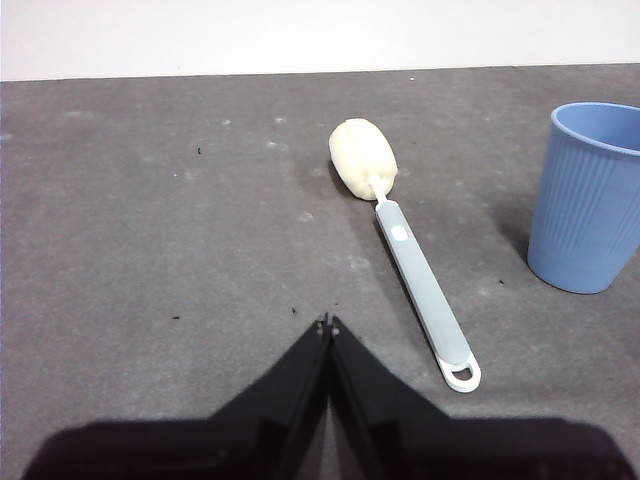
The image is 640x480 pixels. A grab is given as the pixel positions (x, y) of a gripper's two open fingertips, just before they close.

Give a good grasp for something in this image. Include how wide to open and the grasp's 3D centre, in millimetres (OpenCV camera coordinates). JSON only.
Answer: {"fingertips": [[346, 229], [410, 206]], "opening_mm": 65, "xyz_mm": [42, -19, 367]}

